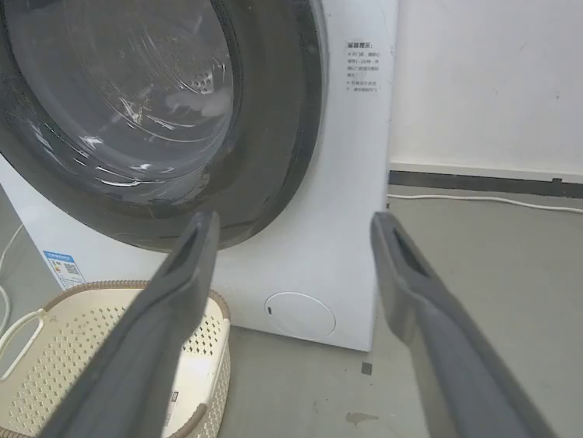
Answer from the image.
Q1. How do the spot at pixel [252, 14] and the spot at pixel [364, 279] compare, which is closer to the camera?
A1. The spot at pixel [252, 14].

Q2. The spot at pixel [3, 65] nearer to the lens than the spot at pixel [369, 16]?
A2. Nope.

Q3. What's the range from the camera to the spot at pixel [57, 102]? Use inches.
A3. 19.5 inches.

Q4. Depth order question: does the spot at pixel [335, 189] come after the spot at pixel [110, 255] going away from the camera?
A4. Nope.

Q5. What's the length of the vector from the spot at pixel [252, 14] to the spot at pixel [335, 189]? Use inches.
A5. 8.0 inches.

